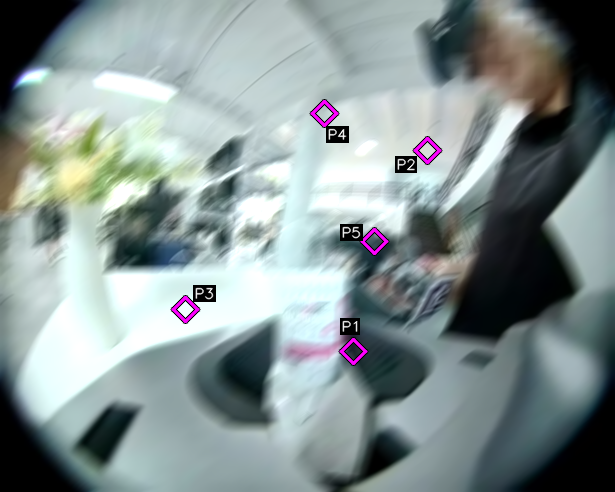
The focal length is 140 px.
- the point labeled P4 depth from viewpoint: 127.7 cm
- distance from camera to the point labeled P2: 489.9 cm
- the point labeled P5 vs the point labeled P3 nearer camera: The point labeled P5
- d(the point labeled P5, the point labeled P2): 858.1 cm
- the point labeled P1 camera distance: 8.1 cm
